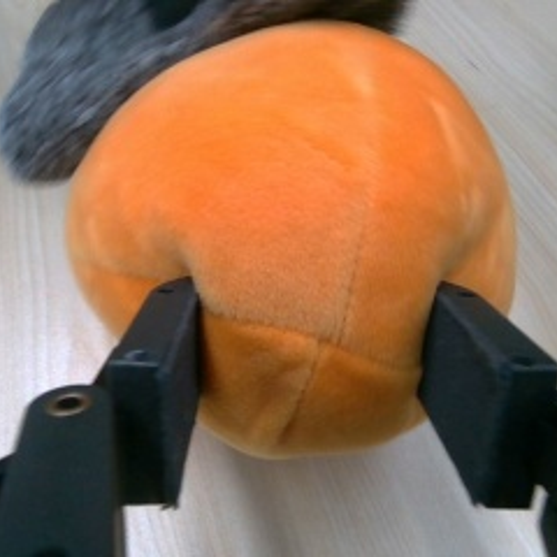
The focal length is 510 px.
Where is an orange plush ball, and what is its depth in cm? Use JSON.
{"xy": [288, 177], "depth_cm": 8.7}
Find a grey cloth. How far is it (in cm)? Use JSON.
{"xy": [100, 49], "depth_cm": 14.6}
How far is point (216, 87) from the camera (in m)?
0.095
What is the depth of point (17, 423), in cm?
18.1
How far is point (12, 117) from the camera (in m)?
0.168
